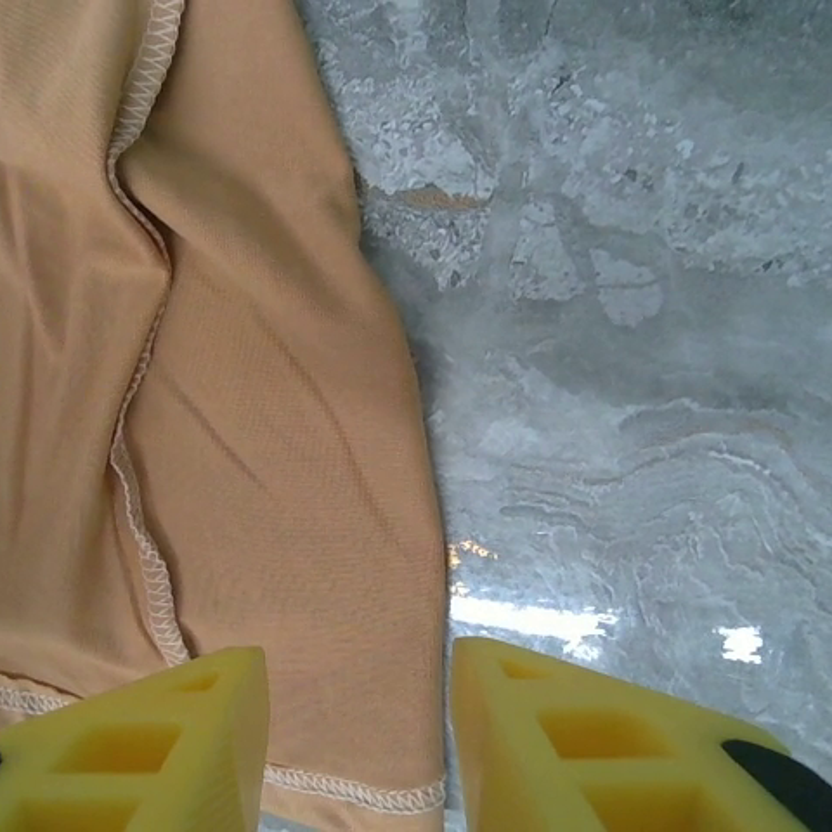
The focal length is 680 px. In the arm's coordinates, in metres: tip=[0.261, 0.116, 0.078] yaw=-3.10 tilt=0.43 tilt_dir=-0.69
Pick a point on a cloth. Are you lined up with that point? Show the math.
Cloth: pixel (111, 437)
Going straight down, the gripper lands at: (447, 529)
Offset right in the picture ~ -0.086 m
Offset up in the picture ~ 0.019 m
Picture right, in the arm's axes = (cos(yaw), sin(yaw)) = (cos(-3.10), sin(-3.10)) = (-0.999, -0.042)
Picture up, in the arm's axes = (-sin(yaw), cos(yaw)) = (0.042, -0.999)
Move = offset right * picture right + offset up * picture up = -0.086 * (-0.999, -0.042) + 0.019 * (0.042, -0.999) = (0.087, -0.015) m
New position = tip + move = (0.261, 0.116) + (0.087, -0.015) = (0.348, 0.101) m
Length of the move = sqrt(0.087**2 + (-0.015)**2) = 0.088 m
Lined up (within 0.02 m)? 0.088 >= 0.02, so no
